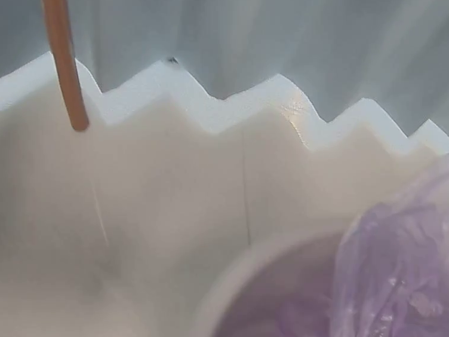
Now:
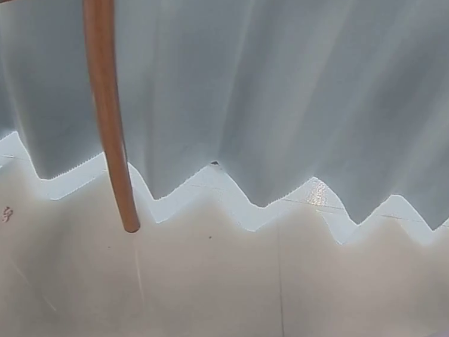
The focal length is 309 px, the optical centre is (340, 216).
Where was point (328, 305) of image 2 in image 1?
[296, 207]
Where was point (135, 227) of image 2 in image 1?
[83, 126]
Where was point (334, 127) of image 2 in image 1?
[302, 14]
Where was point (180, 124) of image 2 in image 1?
[132, 7]
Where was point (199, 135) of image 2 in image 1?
[153, 23]
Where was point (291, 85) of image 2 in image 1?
out of view
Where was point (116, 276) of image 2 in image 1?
[61, 180]
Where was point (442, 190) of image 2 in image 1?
[416, 95]
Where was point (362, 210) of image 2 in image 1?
[332, 110]
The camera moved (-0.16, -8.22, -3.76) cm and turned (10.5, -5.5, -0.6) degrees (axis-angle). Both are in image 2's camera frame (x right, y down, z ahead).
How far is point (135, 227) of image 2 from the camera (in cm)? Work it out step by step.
Match in image 1: (83, 126)
Lens distortion: too large to triangulate
Estimated depth ≈ 47.1 cm
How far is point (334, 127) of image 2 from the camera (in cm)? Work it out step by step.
Match in image 1: (302, 14)
Lens distortion: too large to triangulate
Estimated depth ≈ 53.4 cm
